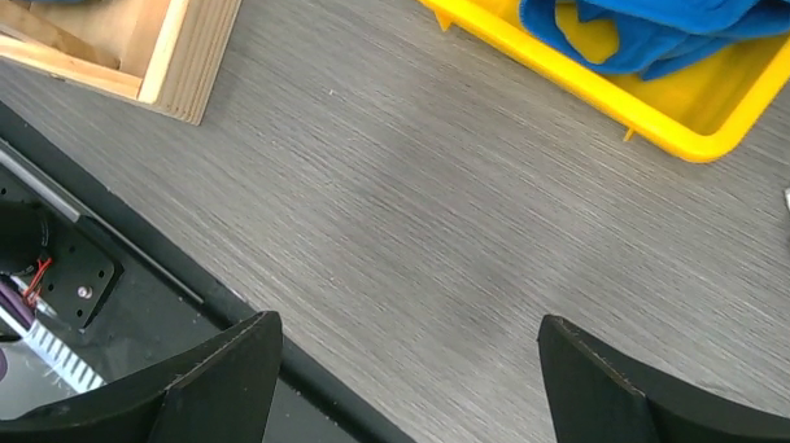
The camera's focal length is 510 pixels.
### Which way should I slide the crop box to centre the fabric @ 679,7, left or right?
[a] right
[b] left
a

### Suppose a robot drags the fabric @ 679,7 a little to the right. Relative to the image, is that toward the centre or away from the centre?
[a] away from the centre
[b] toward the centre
a

